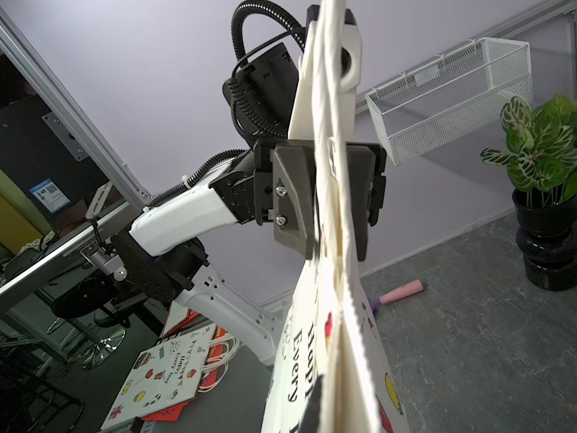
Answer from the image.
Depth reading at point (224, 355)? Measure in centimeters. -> 82.9 cm.
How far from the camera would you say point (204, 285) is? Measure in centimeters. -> Roughly 52.6 cm from the viewpoint.
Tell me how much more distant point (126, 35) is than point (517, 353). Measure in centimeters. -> About 17.6 cm further away.
